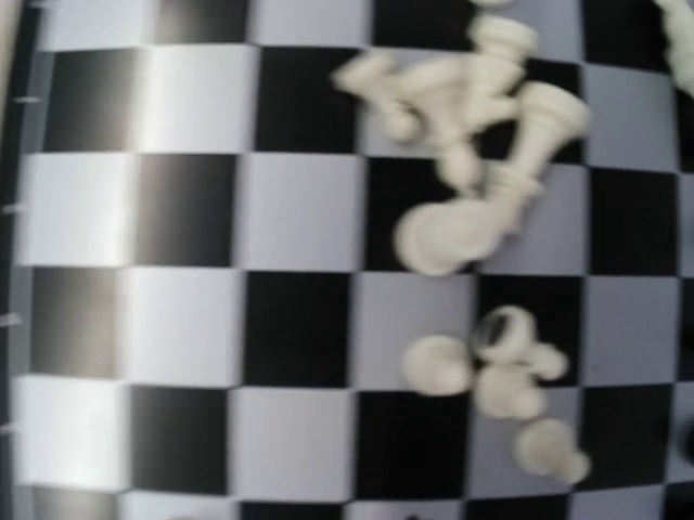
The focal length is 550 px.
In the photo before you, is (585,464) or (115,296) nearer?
(585,464)

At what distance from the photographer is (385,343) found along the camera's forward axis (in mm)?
146

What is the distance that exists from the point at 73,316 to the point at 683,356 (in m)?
0.177

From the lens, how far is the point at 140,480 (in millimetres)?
143

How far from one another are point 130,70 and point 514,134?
0.110 m

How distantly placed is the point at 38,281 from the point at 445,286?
0.113 m

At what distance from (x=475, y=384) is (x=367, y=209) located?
0.183ft

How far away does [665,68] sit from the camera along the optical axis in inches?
5.99

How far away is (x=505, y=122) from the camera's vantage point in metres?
0.150

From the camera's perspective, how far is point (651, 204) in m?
0.150

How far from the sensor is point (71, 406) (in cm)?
14.3

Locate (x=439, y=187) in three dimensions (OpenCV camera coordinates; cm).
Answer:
(2.7, -2.0, 14.8)

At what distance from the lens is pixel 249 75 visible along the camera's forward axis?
148mm

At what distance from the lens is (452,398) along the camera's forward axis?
0.146 metres

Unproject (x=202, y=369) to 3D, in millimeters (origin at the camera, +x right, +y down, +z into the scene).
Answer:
(-37, 29, 144)

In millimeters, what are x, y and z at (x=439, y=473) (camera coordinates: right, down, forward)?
(27, 59, 145)

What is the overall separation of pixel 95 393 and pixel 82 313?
0.89 inches

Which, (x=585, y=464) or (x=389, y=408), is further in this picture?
(x=389, y=408)

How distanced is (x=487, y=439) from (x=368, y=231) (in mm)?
66

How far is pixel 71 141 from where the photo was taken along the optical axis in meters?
0.146

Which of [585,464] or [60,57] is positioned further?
[60,57]
